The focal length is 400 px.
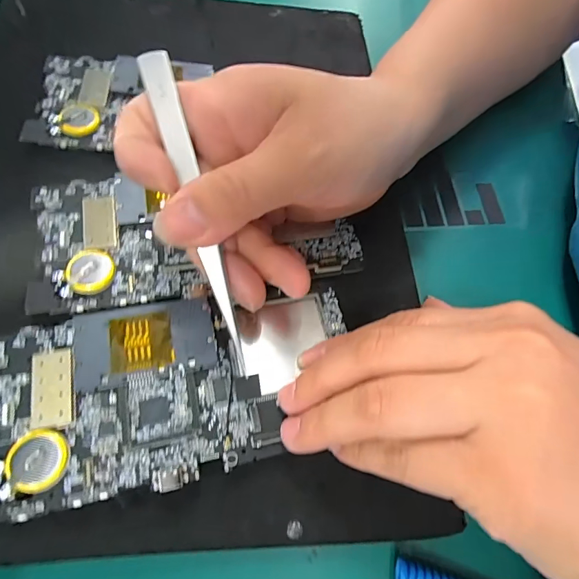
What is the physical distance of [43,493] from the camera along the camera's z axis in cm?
14.5

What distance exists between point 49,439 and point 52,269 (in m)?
0.074

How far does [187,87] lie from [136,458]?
0.467ft

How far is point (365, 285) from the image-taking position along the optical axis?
0.202 metres

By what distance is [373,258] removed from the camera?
0.210m

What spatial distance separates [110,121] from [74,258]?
0.089 meters

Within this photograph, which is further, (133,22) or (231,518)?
(133,22)

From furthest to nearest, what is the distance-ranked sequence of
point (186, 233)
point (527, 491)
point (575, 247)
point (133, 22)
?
point (133, 22) → point (575, 247) → point (186, 233) → point (527, 491)

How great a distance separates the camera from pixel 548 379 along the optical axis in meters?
0.108

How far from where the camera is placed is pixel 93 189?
8.04 inches

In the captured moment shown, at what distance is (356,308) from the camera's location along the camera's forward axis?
19.7cm

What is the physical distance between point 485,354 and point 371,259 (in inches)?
3.83

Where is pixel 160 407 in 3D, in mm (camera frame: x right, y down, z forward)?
(-53, 49, 164)

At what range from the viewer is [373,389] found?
13.0cm

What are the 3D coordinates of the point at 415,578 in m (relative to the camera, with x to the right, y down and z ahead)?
(0.047, 0.108, 0.149)

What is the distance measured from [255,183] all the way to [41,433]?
12.3cm

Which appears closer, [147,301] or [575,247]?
[147,301]

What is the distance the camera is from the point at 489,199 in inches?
9.57

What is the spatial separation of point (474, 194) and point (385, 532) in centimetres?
19.3

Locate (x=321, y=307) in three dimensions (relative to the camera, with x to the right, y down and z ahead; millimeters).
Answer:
(16, 9, 195)

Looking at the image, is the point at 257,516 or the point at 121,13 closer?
the point at 257,516

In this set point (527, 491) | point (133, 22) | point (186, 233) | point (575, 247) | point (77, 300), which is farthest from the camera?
point (133, 22)

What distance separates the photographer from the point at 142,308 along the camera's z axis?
0.178 meters
